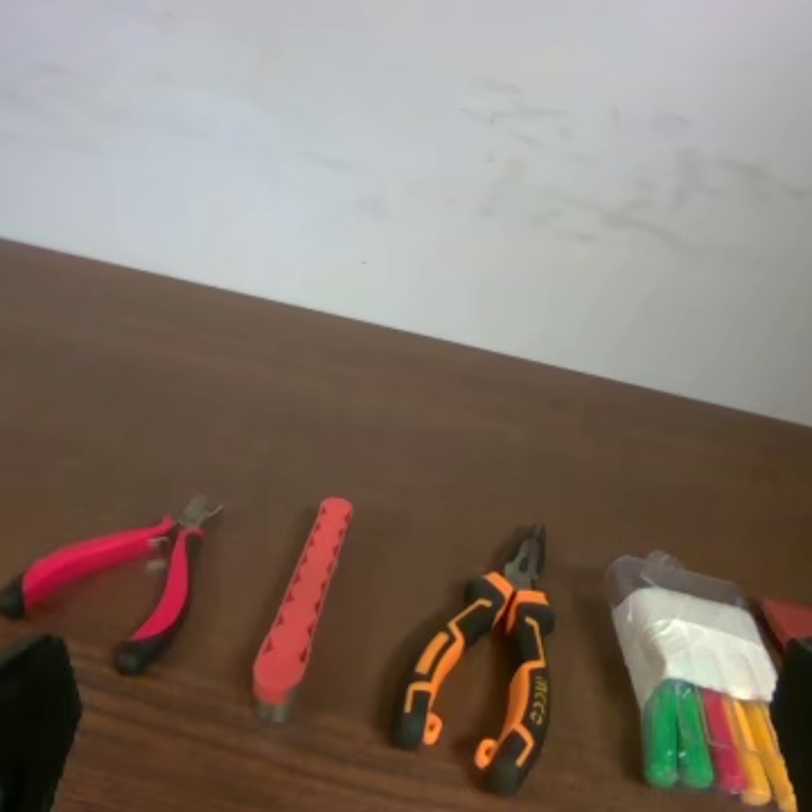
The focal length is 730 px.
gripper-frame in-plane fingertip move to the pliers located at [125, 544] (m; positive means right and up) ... (-0.134, -0.125)
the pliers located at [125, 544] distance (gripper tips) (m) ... 0.273
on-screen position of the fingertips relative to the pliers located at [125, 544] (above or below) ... below
